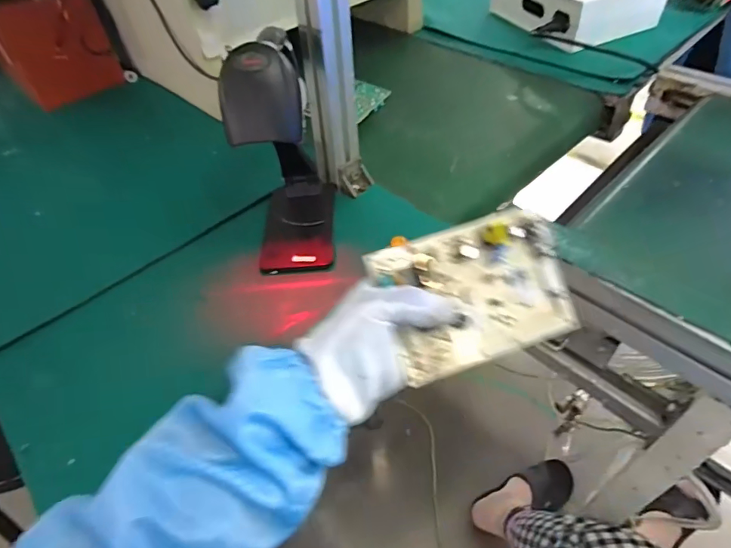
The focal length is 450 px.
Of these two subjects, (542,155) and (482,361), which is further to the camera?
(542,155)

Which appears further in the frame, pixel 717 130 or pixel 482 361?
pixel 717 130

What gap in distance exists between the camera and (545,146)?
0.631 meters

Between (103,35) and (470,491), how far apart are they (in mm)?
1179

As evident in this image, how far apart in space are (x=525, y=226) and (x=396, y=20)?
0.736 m

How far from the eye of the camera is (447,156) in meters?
0.618

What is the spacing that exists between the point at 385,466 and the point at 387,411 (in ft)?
0.467

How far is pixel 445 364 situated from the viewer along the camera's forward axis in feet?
1.097

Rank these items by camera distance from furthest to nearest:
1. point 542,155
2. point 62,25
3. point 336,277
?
point 62,25
point 542,155
point 336,277

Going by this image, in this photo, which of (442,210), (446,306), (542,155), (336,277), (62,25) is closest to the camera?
(446,306)

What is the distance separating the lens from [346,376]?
301 mm

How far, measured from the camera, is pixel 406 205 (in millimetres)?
558

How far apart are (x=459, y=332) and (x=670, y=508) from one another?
84.2cm

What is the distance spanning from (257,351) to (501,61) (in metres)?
0.701

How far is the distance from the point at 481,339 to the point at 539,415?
0.876 meters

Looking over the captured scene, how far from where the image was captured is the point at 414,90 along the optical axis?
725mm

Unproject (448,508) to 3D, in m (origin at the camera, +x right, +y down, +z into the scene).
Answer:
(0.182, 0.517, 1.001)

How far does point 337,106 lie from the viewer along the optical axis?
516 mm

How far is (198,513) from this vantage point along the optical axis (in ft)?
0.880

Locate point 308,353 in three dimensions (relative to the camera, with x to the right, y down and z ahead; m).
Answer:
(-0.038, 0.053, 0.300)

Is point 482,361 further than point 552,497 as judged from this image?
No

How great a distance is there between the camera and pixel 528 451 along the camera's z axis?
3.501ft

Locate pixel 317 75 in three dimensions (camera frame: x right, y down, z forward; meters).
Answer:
(-0.053, -0.218, 0.499)
